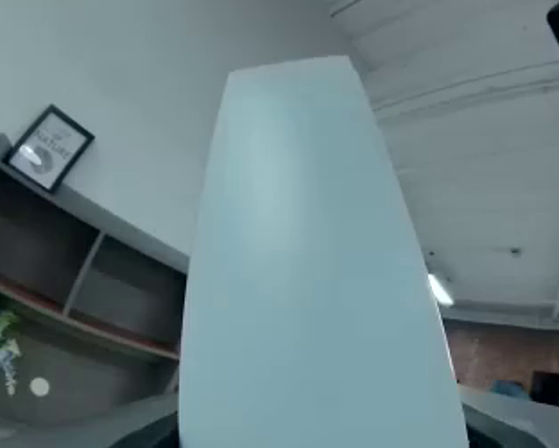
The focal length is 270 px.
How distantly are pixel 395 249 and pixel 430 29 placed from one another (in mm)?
1784

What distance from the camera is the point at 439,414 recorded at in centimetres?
5.6

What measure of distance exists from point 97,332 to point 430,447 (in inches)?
27.92

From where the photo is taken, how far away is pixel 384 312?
75 millimetres

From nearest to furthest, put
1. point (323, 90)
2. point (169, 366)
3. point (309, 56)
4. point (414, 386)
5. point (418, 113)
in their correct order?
1. point (414, 386)
2. point (323, 90)
3. point (169, 366)
4. point (309, 56)
5. point (418, 113)

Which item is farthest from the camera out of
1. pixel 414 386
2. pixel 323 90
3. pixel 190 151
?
pixel 190 151

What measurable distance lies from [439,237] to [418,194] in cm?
86.6

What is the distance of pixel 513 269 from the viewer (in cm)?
280.4

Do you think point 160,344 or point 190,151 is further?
point 190,151

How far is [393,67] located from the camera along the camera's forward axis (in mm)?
1540

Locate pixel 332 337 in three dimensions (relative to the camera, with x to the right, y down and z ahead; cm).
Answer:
(1.5, 3.4, 7.5)

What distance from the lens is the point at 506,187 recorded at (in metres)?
1.882

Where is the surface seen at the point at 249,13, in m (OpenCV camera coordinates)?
(-0.151, -0.912, 1.040)

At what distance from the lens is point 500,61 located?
114.4 centimetres

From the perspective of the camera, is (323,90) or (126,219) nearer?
(323,90)

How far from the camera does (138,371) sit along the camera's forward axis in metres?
0.692

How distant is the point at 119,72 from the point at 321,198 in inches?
36.06

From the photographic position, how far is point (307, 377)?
2.75 inches

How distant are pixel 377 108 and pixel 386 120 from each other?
0.148 metres

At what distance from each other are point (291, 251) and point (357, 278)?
0.079 ft

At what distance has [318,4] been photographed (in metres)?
1.344

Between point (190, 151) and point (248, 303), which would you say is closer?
point (248, 303)

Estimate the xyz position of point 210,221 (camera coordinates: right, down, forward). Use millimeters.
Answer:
(-26, -1, 103)
